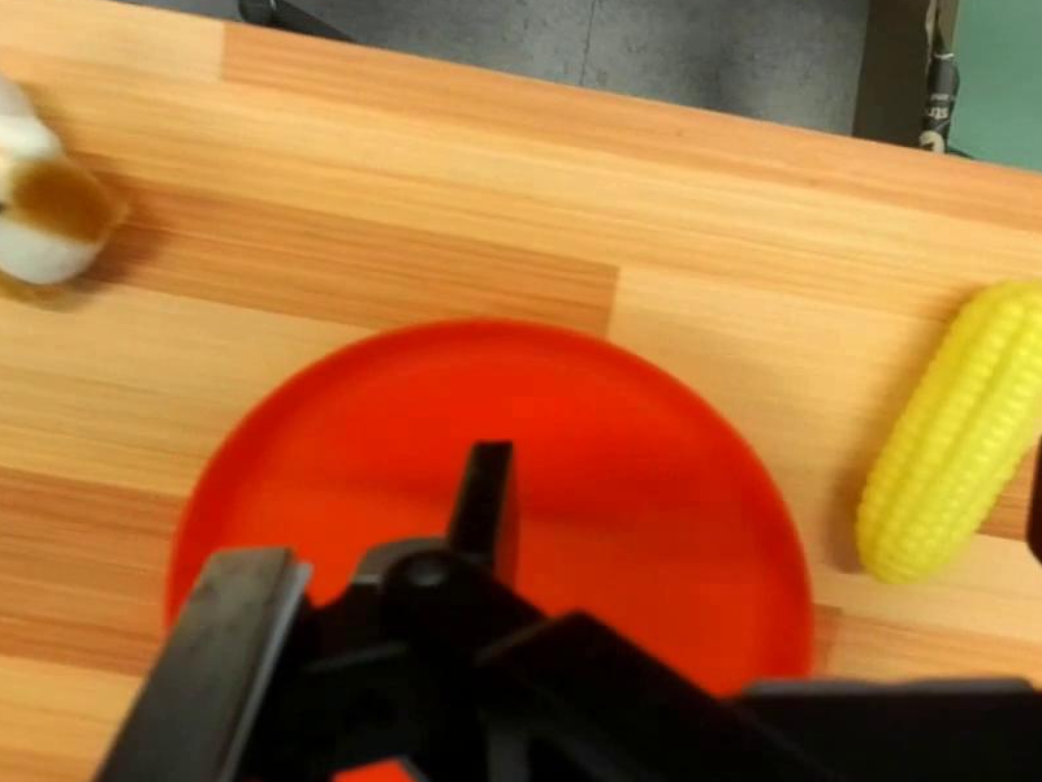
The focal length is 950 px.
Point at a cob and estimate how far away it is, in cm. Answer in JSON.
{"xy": [965, 428], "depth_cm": 27.0}
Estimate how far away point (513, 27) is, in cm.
80.2
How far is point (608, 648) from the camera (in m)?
0.09
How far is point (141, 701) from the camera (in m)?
0.09
